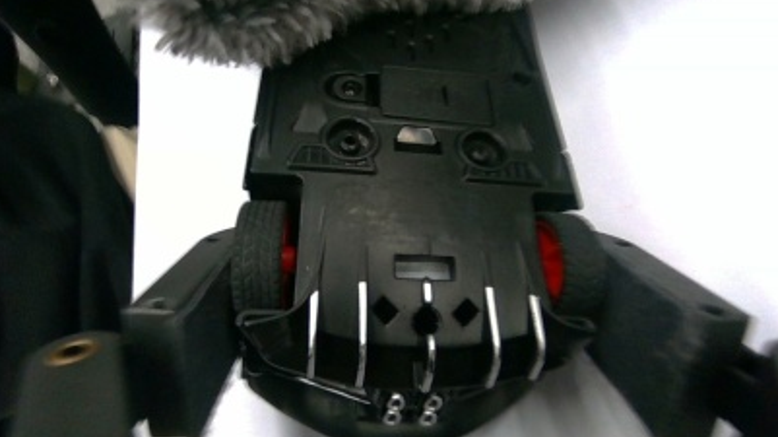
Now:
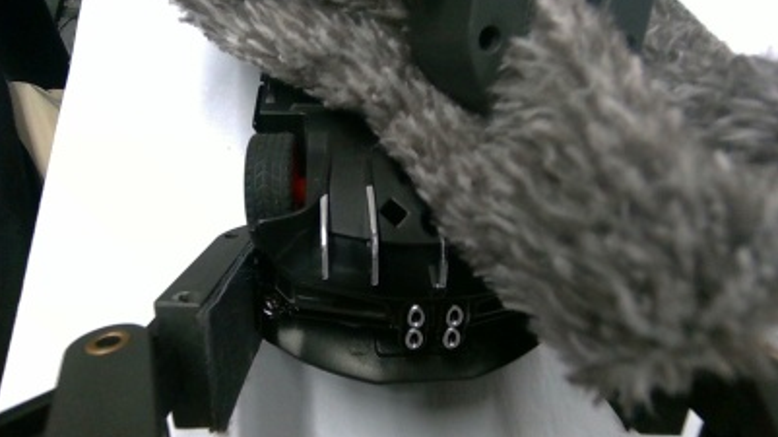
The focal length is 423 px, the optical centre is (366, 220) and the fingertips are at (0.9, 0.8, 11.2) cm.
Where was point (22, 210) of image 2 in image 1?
[125, 242]
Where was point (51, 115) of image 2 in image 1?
[132, 149]
